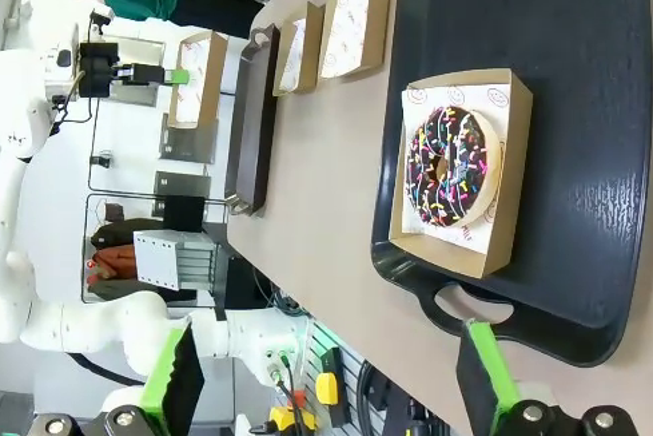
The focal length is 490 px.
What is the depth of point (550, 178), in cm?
30.6
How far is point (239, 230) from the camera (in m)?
1.114
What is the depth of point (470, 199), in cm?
33.1
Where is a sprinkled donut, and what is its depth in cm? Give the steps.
Position in the image: (452, 169)
Opposite edges: (453, 106), (453, 225)
Apparent size = 225 − 106 = 119 px
Physical size ≈ 9.1 cm
Distance from the camera = focal length × physical size ÷ apparent size = 490 × 9.1 ÷ 119 = 37.5 cm
